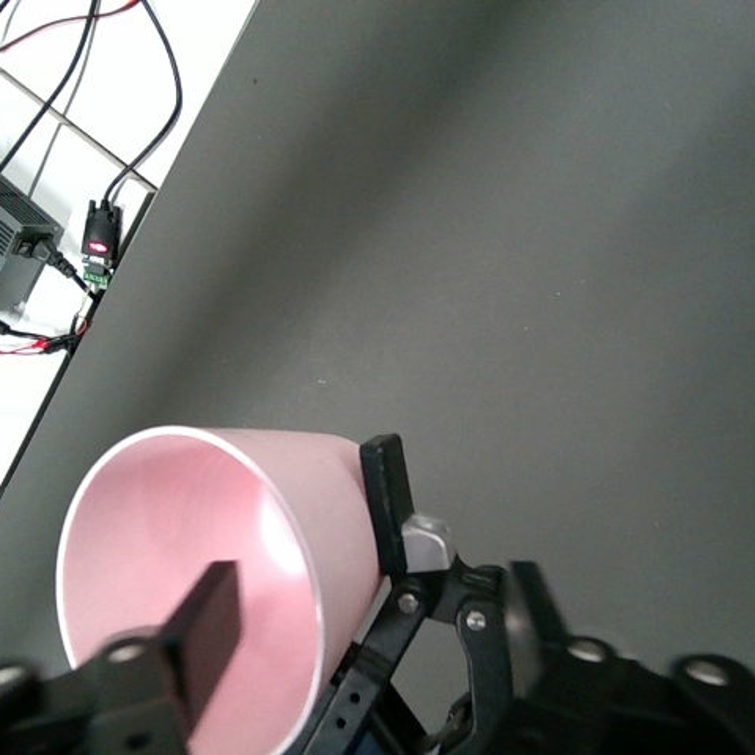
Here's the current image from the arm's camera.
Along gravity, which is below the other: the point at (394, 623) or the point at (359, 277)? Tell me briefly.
The one that's lower is the point at (359, 277).
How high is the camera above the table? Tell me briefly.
The camera is 56.4 centimetres above the table.
